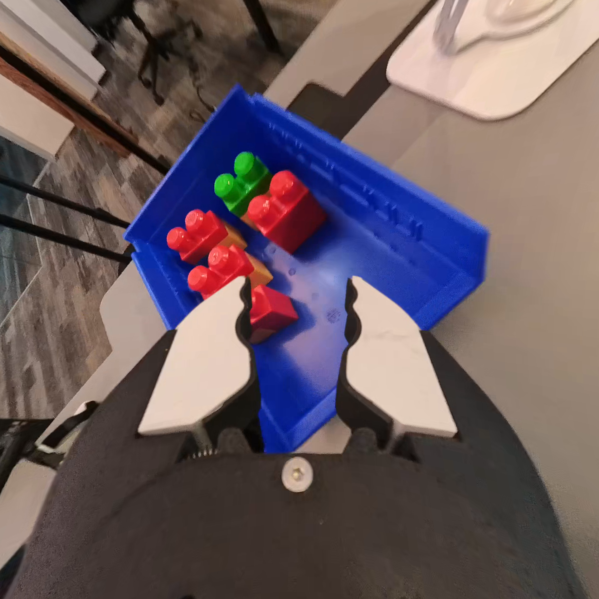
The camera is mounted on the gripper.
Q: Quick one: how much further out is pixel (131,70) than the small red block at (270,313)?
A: 2238 millimetres
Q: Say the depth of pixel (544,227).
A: 207 millimetres
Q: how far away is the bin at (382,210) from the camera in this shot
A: 210 millimetres
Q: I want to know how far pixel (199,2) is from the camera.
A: 2158 millimetres
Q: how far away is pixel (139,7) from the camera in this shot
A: 2708 millimetres
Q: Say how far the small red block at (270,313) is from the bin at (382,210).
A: 133 millimetres
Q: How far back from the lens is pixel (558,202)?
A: 207 millimetres
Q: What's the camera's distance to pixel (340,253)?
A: 279 millimetres
